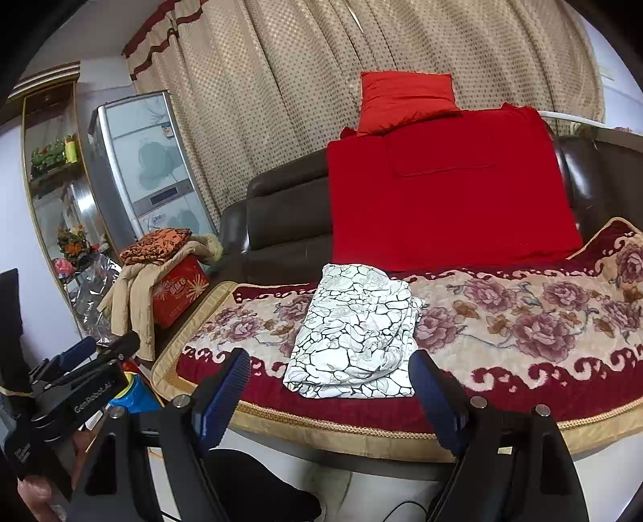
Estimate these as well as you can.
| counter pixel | No counter in view. |
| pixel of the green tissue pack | Not in the image. |
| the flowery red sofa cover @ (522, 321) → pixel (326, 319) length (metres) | 0.401 |
